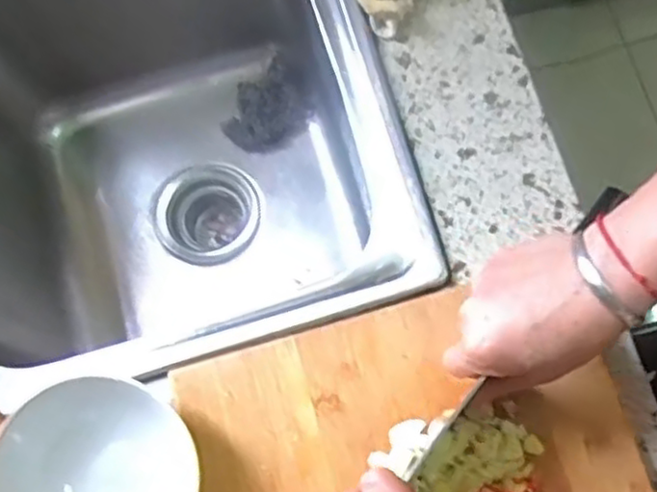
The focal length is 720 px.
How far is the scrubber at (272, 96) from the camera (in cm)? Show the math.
Edges: (228, 139), (304, 75)
Actual size ≈ 10.7 cm
Apparent size = √((304 - 228)² + (139 - 75)²) = 99 px
Depth = focal length · actual size / apparent size = 720 · 10.7 / 99 = 77.8 cm
